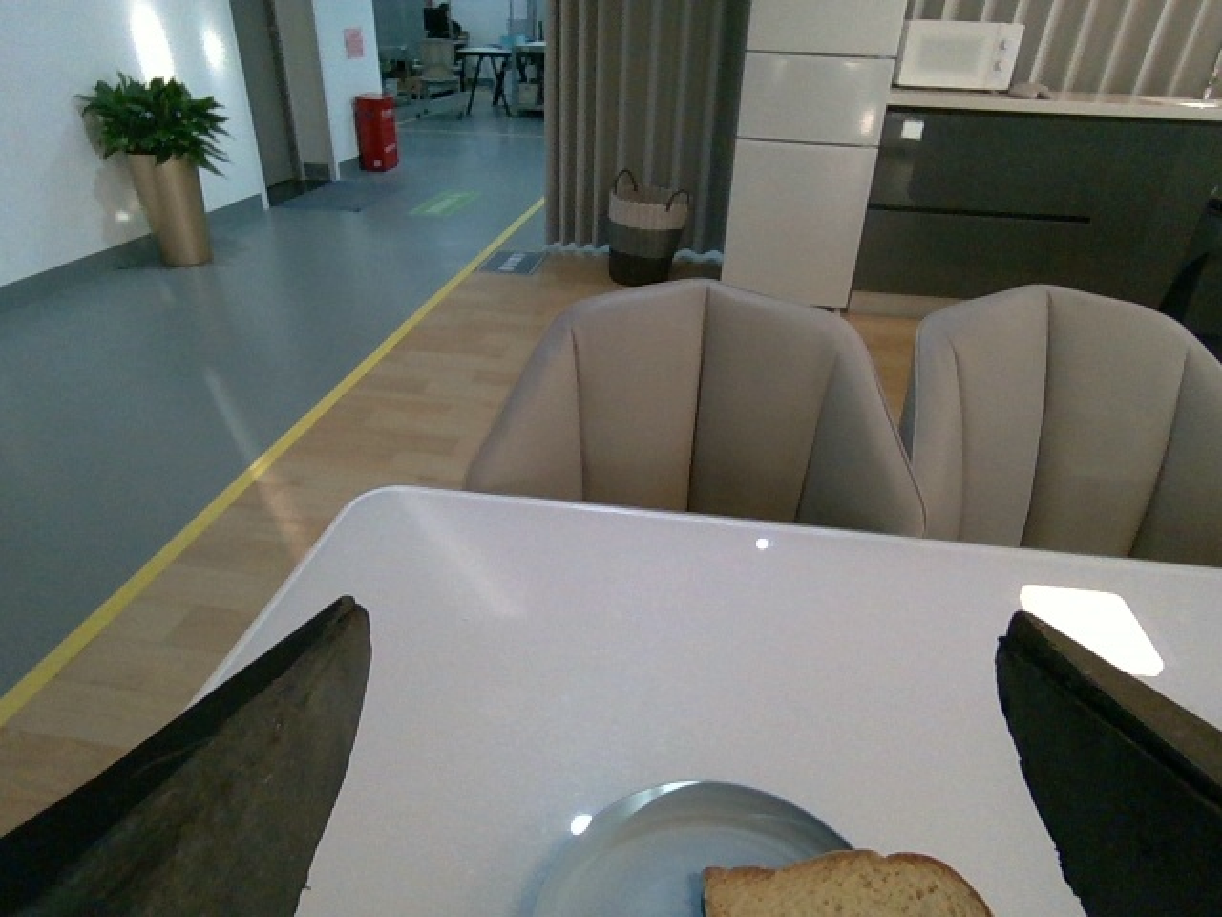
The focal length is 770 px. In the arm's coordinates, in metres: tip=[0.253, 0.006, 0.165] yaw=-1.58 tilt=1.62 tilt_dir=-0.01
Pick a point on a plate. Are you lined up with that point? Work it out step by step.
Plate: pixel (640, 849)
Going straight down, the gripper lands: below the image
Offset right in the image ~ 0.019 m
Offset up in the image ~ 0.207 m
Image right, in the arm's axes = (cos(yaw), sin(yaw)) = (cos(-1.58), sin(-1.58)) = (-0.009, -1.000)
Image up, in the arm's axes = (-sin(yaw), cos(yaw)) = (1.000, -0.009)
Move = offset right * image right + offset up * image up = 0.019 * (-0.009, -1.000) + 0.207 * (1.000, -0.009) = (0.207, -0.021) m
Target = tip + move = (0.253, 0.006) + (0.207, -0.021) = (0.460, -0.015) m
Distance to move = sqrt(0.207**2 + (-0.021)**2) = 0.208 m
Lined up (within 0.02 m)? 0.208 >= 0.02, so no
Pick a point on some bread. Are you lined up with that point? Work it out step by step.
Bread: pixel (850, 889)
Going straight down, the gripper lands: below the image
Offset right in the image ~ 0.123 m
Offset up in the image ~ 0.163 m
Image right, in the arm's axes = (cos(yaw), sin(yaw)) = (cos(-1.58), sin(-1.58)) = (-0.009, -1.000)
Image up, in the arm's axes = (-sin(yaw), cos(yaw)) = (1.000, -0.009)
Move = offset right * image right + offset up * image up = 0.123 * (-0.009, -1.000) + 0.163 * (1.000, -0.009) = (0.162, -0.124) m
Target = tip + move = (0.253, 0.006) + (0.162, -0.124) = (0.415, -0.118) m
Distance to move = sqrt(0.162**2 + (-0.124)**2) = 0.204 m
Lined up (within 0.02 m)? 0.204 >= 0.02, so no
